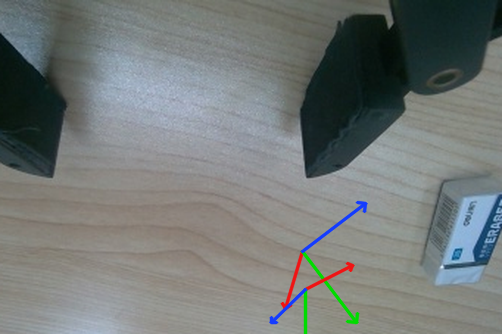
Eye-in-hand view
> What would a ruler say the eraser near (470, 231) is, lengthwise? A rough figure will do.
about 45 mm
